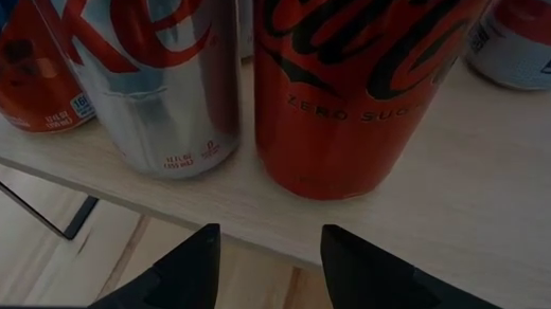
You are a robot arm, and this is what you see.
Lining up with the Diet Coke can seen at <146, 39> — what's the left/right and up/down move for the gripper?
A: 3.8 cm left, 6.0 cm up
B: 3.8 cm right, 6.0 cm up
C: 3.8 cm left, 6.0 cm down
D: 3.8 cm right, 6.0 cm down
A

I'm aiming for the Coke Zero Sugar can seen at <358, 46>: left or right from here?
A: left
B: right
B

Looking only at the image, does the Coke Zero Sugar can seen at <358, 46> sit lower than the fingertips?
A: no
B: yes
A

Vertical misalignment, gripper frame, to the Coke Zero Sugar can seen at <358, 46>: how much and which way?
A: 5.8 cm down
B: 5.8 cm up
B

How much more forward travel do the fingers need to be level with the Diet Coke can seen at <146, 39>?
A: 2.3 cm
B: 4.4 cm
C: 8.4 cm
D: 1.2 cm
D

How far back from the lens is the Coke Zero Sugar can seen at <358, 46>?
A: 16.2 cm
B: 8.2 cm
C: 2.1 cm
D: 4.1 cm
B

